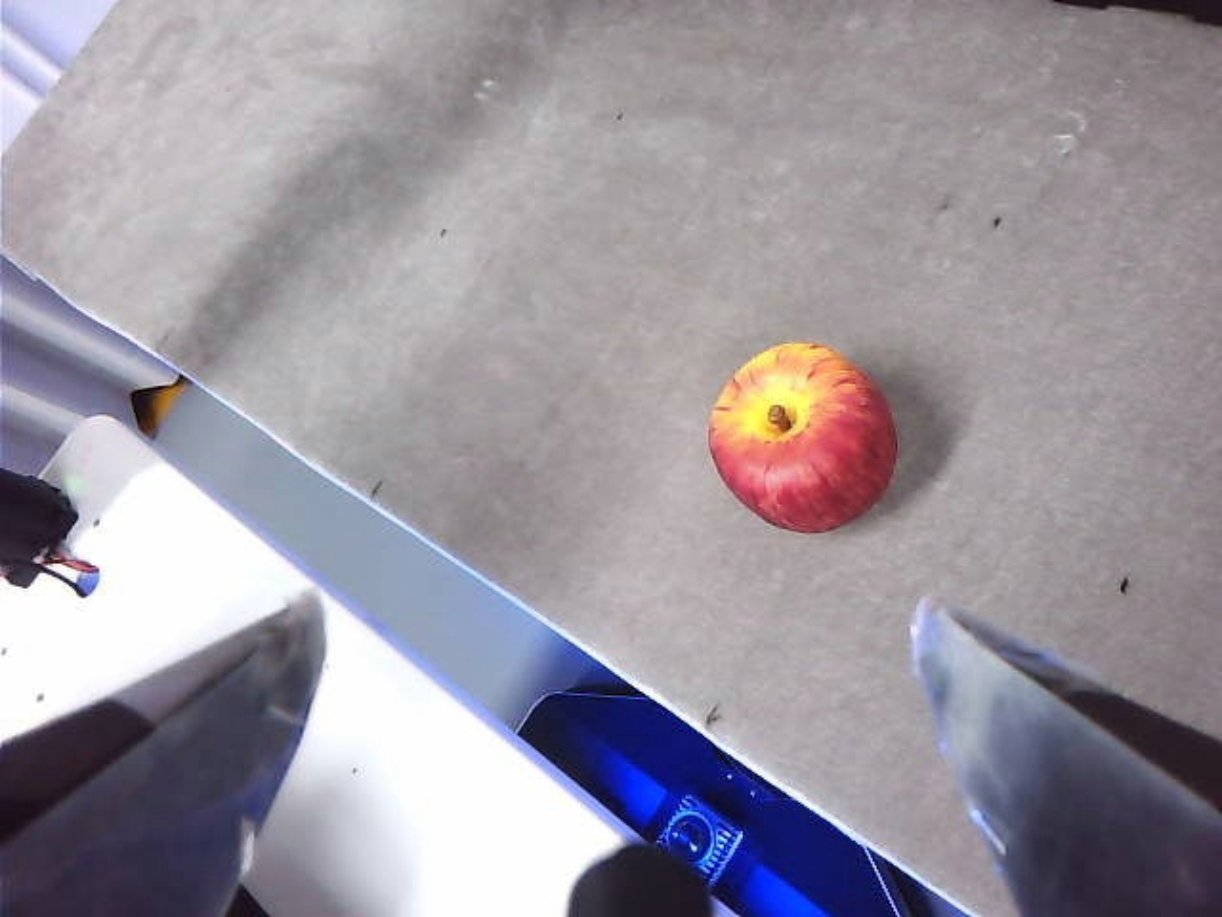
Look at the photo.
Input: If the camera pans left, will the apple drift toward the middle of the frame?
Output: No.
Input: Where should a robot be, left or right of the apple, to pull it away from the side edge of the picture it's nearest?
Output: Left.
